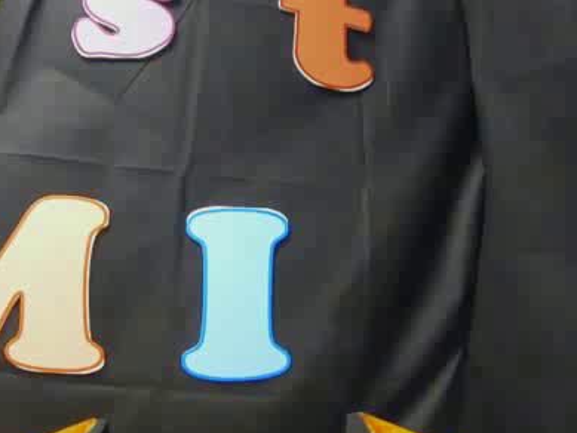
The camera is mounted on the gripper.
Query: Compute the norm of the vector from the spot at pixel <295, 331> to the spot at pixel <113, 272>. Give it in millimetres. Digits only.
Result: 303
Query: Compute the norm of the vector from the spot at pixel <315, 20> to the spot at pixel <55, 263>. Give it in millimetres. Digits only.
Result: 729
Query: Compute the norm of the vector from the spot at pixel <427, 58> to the spot at pixel <337, 106>. Give it in millimetres. Digits only.
Result: 284
Query: Please tell me the depth of the spot at pixel <427, 58> as seen from the camera. Give it in millimetres. Digits only.
Result: 961
Query: Which is nearer to the camera, would you say: the spot at pixel <55, 263> or the spot at pixel <337, 106>?
Result: spot at pixel <55, 263>
Query: How far away does the spot at pixel <295, 331> sit from the point where this was shot? Give it in millimetres. Digits only.
Result: 733
